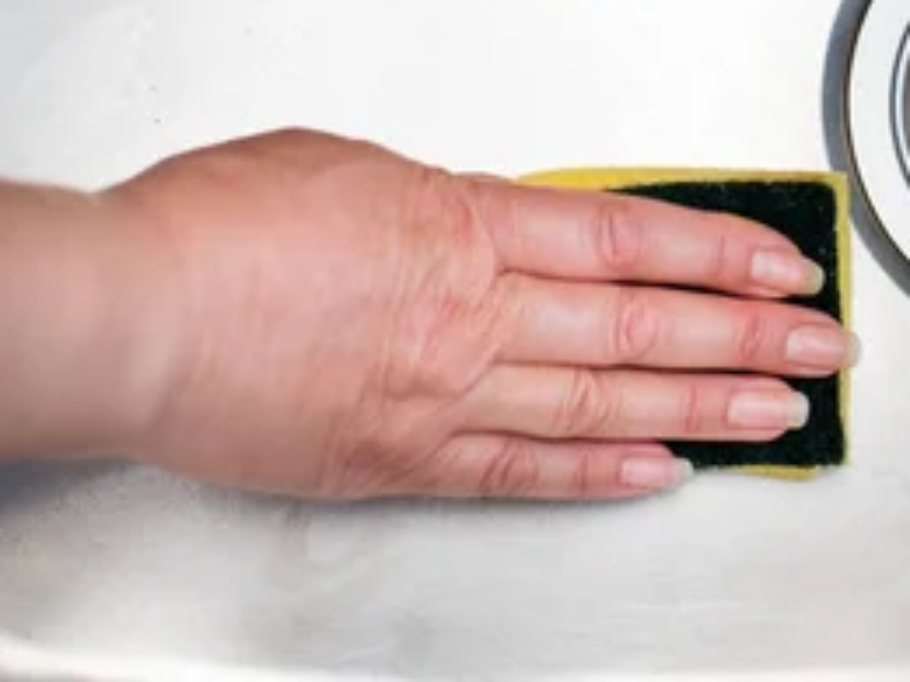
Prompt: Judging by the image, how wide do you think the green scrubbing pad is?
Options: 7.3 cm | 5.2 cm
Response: 7.3 cm

